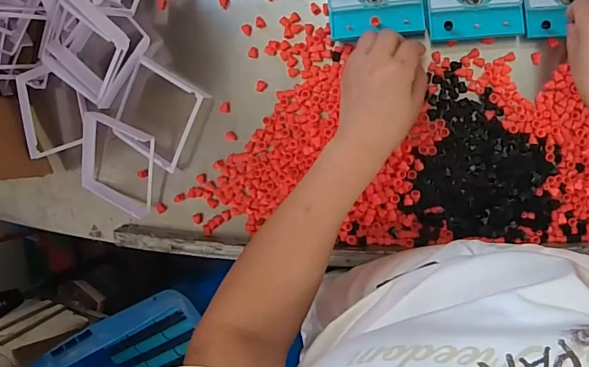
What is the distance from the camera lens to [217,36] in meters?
0.54

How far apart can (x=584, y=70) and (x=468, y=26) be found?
0.435 feet

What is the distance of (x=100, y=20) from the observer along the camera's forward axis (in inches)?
19.84

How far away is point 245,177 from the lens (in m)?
0.54

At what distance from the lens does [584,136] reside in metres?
0.42

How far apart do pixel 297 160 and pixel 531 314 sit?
0.31 meters

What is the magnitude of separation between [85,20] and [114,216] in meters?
0.26

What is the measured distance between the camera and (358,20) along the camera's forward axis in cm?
45.3

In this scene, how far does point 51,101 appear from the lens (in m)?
0.66

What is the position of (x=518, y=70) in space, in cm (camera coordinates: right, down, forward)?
(23.5, -11.9, 44.3)

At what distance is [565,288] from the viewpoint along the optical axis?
0.918 ft

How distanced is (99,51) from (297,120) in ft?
1.13

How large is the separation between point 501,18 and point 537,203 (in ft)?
0.67

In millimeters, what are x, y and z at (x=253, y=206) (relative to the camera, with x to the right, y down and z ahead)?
(-48, 26, 541)

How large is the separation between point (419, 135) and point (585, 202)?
0.655 feet

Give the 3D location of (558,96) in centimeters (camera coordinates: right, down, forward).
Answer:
(27.5, -8.8, 42.9)

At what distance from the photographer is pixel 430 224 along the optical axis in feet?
1.60

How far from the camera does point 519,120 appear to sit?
0.45 m
